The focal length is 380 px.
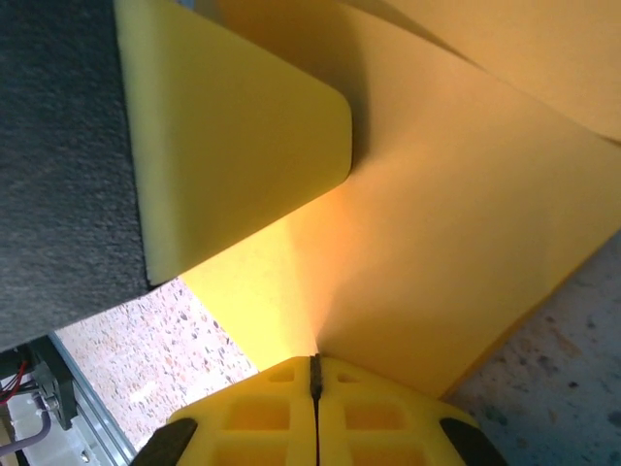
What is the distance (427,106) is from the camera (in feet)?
0.200

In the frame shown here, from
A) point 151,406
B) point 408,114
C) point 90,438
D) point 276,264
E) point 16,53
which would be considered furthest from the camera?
point 90,438

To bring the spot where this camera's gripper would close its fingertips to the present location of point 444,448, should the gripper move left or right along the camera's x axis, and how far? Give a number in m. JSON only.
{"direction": "right", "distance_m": 0.018}

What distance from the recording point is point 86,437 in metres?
0.303

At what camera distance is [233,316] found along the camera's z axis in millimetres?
116

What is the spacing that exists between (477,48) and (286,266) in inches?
2.38

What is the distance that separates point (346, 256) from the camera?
0.264ft

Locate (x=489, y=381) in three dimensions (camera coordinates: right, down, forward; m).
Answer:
(0.031, 0.025, 0.066)

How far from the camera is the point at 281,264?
95 mm

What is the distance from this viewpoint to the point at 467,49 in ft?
0.182

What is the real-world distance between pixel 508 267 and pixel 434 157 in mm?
21

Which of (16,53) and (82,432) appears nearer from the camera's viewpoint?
(16,53)

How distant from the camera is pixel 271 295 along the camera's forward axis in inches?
3.98

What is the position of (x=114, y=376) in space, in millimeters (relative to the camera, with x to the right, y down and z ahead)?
(-113, 80, 215)

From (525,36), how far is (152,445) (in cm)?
7.9

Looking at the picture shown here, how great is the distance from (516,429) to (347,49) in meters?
0.073

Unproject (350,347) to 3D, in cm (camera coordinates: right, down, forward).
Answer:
(0.9, 2.5, 8.6)

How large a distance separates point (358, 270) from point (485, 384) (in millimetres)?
31

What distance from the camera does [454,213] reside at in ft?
0.205

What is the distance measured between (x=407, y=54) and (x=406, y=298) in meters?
0.043

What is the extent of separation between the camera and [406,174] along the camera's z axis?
0.219 ft

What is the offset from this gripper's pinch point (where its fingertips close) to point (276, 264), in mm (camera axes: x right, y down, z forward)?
(-10, -28, 3)

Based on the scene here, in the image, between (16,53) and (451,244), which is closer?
(16,53)

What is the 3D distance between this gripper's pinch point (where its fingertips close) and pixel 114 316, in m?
0.138

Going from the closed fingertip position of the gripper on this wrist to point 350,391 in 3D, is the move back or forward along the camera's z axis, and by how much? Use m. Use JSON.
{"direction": "back", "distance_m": 0.021}

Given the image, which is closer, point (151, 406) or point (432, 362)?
point (432, 362)

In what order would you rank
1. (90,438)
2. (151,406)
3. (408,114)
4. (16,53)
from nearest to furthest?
(16,53), (408,114), (151,406), (90,438)
